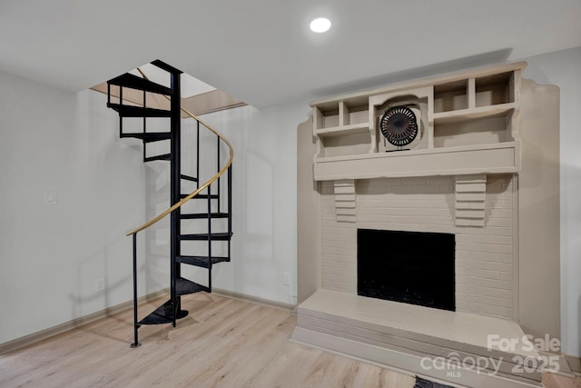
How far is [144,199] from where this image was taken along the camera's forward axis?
127 inches

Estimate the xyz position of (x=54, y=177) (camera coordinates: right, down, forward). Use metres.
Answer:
(-2.12, -0.15, 2.45)

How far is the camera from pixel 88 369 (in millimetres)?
1952

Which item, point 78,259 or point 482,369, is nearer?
point 482,369

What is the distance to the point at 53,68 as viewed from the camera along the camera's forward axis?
214 cm

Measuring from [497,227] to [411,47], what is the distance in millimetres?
1502

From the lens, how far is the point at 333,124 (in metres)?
2.77

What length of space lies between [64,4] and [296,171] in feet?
6.81

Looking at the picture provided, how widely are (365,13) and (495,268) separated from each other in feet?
6.74

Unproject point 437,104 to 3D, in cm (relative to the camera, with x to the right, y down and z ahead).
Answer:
(126, -76, 235)

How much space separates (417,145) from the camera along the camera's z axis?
2.37m

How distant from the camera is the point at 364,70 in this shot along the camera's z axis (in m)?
2.27

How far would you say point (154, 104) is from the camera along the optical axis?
3301mm

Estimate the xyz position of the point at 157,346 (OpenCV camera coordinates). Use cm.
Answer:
(-110, 126, 225)

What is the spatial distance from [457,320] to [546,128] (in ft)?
5.08

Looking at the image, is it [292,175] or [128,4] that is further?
[292,175]

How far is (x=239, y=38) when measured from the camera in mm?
1803

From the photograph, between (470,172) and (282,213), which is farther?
(282,213)

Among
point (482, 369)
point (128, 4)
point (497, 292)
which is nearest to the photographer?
point (128, 4)

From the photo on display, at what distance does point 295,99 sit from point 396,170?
1302 millimetres

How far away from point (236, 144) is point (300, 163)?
948mm

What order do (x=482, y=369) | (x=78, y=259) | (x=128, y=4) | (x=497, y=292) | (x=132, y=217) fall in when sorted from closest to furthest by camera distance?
(x=128, y=4)
(x=482, y=369)
(x=497, y=292)
(x=78, y=259)
(x=132, y=217)

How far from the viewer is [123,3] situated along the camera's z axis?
145 cm
